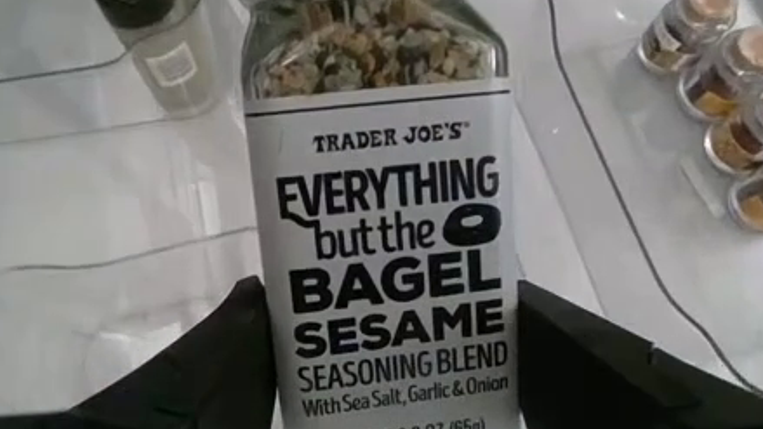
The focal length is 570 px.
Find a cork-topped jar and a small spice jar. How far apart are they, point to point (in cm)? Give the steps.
Cork-topped jar: pixel (741, 65), depth ≈ 33.9 cm
Small spice jar: pixel (694, 19), depth ≈ 35.1 cm
Difference in the image plane ≈ 3.8 cm
Depth difference = 35.1 - 33.9 = 1.2 cm
Straight-line distance = sqrt(difference in the image plane^2 + depth difference^2) = sqrt(3.8^2 + 1.2^2) = 4.0 cm
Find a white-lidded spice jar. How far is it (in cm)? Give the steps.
Pixel: (378, 85)
Edge pixels: (258, 211), (512, 180)
Size in the image = sqrt((512 - 258)^2 + (211 - 180)^2) = 256 px
Actual size ≈ 3.9 cm
Depth = focal length * actual size / size in the image = 570 * 3.9 / 256 = 8.7 cm
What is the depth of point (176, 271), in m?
0.362
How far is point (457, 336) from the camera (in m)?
0.089
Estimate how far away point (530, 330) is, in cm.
8.9
